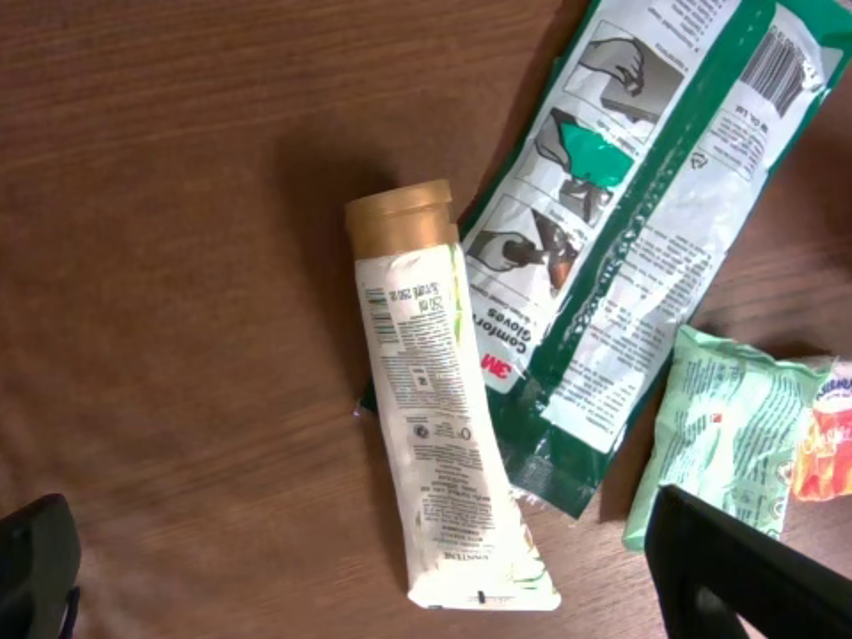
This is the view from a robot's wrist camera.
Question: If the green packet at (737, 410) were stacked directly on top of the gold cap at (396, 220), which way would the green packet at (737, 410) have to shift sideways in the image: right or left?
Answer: Left.

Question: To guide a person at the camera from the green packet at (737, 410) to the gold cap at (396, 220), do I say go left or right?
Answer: Left.

